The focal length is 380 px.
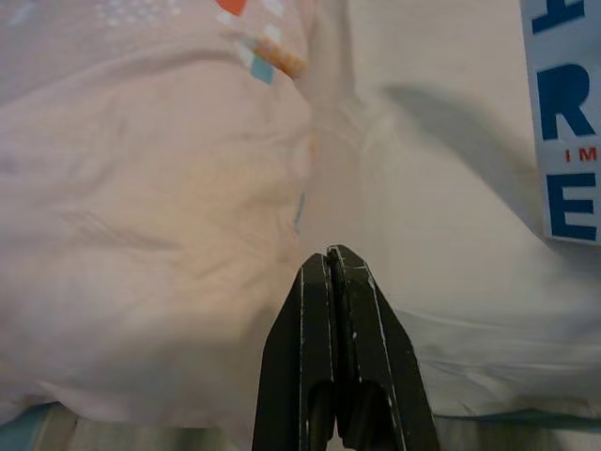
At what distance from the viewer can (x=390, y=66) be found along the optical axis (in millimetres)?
376

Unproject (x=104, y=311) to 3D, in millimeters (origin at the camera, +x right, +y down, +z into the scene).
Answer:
(-97, 42, 187)

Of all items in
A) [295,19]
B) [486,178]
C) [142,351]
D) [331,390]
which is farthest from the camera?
[295,19]

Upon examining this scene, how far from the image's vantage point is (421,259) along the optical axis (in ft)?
0.87

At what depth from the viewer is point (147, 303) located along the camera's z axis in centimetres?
18.6

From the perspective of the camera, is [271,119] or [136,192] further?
[271,119]

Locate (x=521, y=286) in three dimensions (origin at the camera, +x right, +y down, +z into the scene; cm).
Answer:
(13.7, 3.8, 24.1)

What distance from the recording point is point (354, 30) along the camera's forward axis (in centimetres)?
42.5

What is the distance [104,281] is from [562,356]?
273 millimetres

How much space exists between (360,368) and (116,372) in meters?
0.17

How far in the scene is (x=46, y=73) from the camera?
23.5cm

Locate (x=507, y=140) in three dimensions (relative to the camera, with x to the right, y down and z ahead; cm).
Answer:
(15.5, -6.5, 29.2)

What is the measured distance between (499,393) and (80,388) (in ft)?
0.95

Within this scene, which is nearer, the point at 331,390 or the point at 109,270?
the point at 331,390

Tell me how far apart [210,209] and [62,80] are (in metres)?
0.13

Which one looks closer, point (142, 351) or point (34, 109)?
point (142, 351)

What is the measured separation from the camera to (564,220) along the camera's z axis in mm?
233

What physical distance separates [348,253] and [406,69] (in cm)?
32.6

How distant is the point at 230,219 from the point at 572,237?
0.667 ft

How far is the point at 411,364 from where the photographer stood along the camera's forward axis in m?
0.07

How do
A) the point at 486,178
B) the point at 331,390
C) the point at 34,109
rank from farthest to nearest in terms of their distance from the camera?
the point at 486,178, the point at 34,109, the point at 331,390

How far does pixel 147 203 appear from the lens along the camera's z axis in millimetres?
199

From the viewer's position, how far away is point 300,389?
65mm
